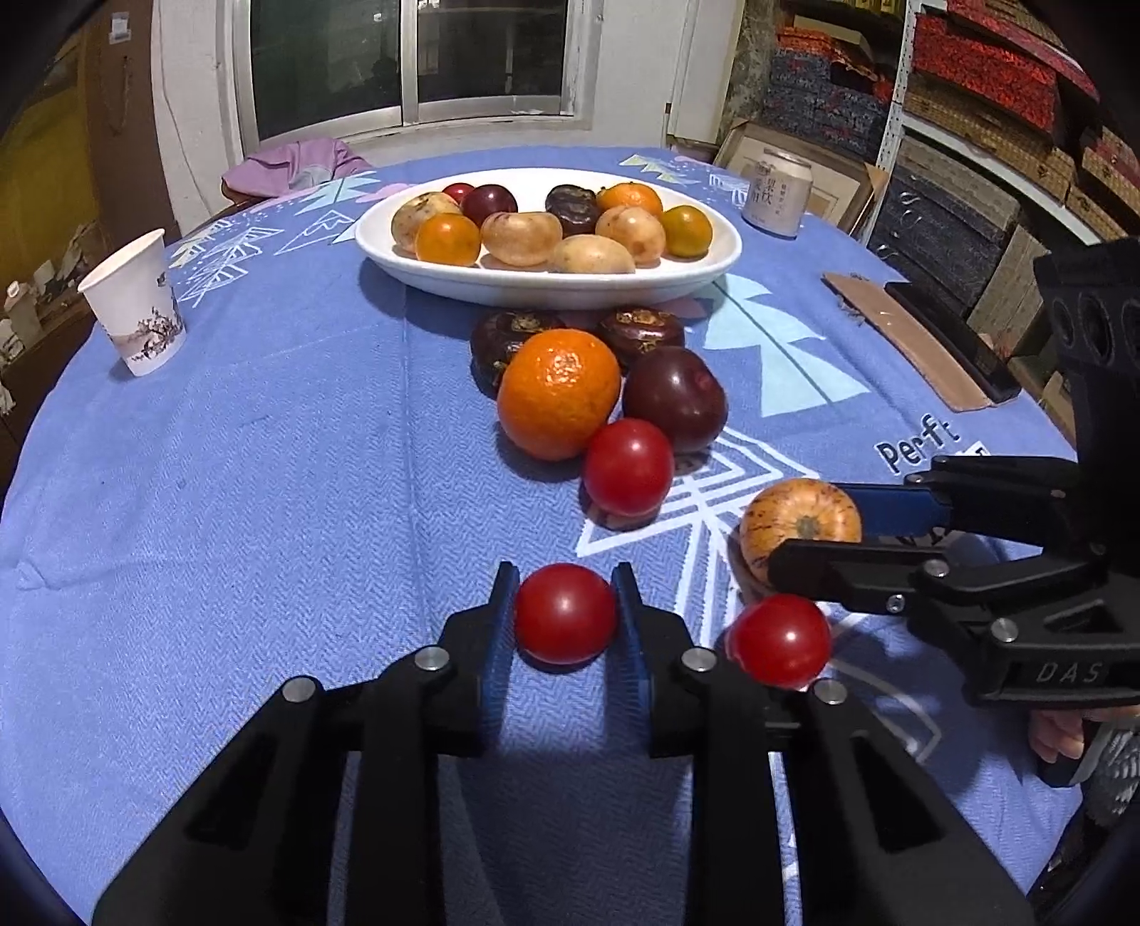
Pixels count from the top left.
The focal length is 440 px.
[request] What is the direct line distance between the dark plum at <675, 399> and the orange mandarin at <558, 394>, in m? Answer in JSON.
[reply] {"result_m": 0.040}
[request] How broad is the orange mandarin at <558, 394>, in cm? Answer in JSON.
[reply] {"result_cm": 3.7}
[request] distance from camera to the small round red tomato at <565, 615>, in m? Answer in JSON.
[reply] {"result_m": 0.104}
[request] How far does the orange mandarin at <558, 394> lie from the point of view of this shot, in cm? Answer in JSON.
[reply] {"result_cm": 13.3}
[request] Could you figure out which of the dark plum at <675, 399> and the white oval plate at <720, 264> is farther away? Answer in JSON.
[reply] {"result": "white oval plate"}
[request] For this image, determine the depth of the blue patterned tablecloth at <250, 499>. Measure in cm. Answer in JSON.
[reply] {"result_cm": 13.9}
